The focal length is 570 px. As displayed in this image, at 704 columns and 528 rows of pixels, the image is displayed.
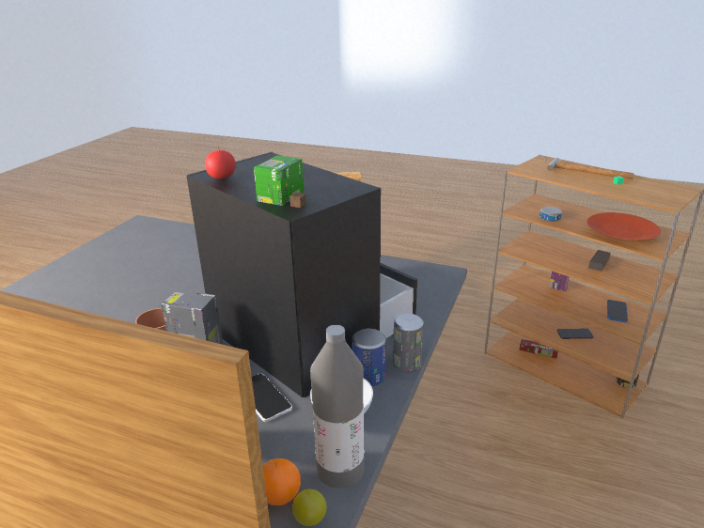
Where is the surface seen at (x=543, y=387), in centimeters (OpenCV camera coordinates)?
(86.5, 55.8, 256.7)

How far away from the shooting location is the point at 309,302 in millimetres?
1140

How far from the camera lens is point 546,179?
2.25m

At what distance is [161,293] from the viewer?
1631mm

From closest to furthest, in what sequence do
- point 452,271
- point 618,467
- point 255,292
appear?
point 255,292 → point 452,271 → point 618,467

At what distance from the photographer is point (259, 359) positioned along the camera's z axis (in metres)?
1.32

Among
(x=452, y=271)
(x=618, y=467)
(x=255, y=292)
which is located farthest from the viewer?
(x=618, y=467)

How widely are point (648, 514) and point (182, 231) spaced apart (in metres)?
1.90

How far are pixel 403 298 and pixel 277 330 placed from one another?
1.144 feet

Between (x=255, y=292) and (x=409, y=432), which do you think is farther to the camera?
(x=409, y=432)

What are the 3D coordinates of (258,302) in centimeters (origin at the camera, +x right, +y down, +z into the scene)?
(-20.0, 8.2, 122.5)

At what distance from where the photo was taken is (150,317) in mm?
1373

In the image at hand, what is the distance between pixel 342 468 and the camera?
39.20 inches

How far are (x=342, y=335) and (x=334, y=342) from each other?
0.67 inches

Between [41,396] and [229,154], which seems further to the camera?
[229,154]

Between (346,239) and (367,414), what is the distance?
36.7 cm

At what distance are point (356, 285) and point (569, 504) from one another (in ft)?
4.46

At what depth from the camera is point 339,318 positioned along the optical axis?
4.018ft

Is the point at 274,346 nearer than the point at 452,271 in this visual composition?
Yes

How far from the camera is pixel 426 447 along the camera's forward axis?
2.26m

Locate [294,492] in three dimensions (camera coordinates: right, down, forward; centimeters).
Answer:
(-9.8, 38.9, 97.0)

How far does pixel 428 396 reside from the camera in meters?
2.52

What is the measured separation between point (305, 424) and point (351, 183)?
0.51 meters
